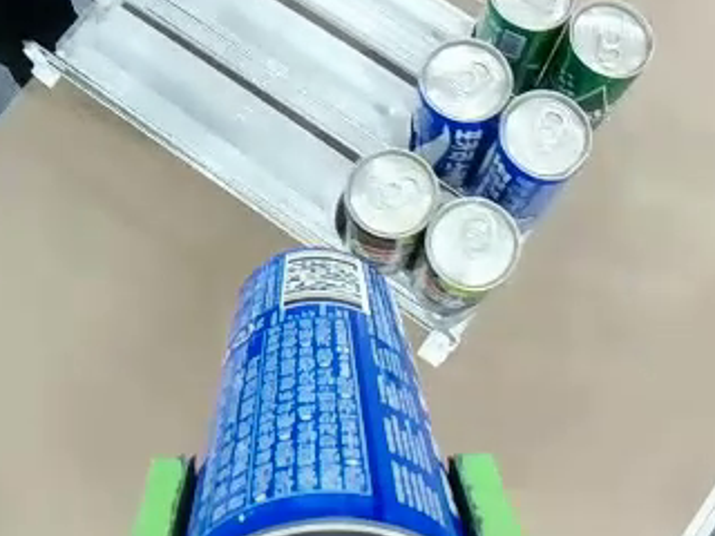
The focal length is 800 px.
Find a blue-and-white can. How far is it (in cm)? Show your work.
Location: (544, 137)
Edge pixels: (502, 132), (568, 177)
Size in pixels = sqrt((568 - 502)^2 + (177 - 132)^2) = 80 px
Real size ≈ 4.4 cm
Depth = focal length * real size / size in pixels = 800 * 4.4 / 80 = 44.0 cm
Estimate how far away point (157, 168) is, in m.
0.577
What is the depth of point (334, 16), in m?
0.593
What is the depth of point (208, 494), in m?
0.125
